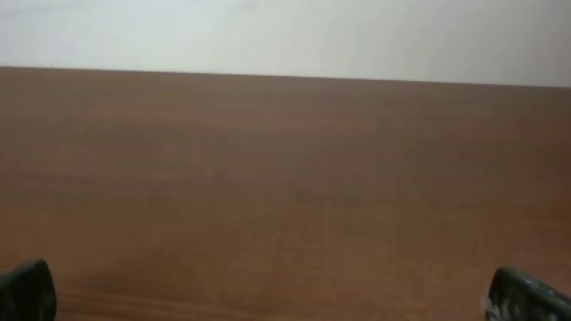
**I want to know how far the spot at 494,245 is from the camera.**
Approximately 356 mm

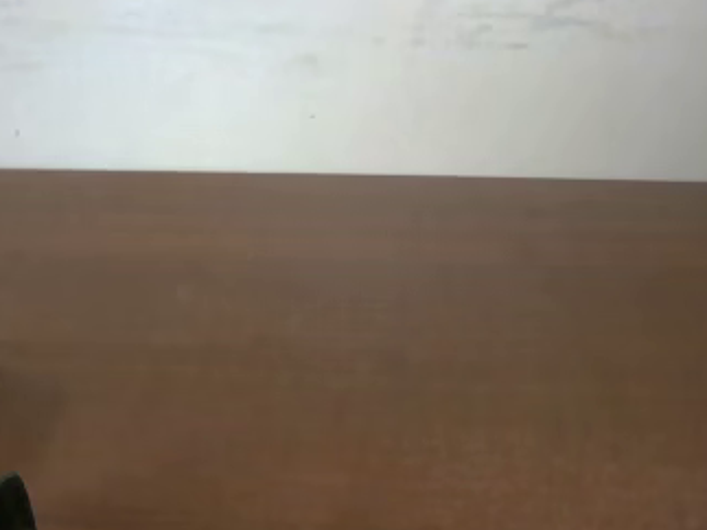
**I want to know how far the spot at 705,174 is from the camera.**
Approximately 606 mm

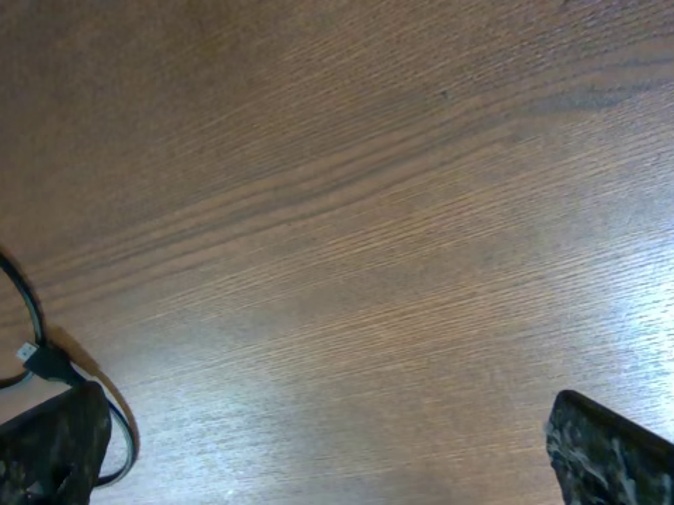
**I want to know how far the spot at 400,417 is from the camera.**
Approximately 289 mm

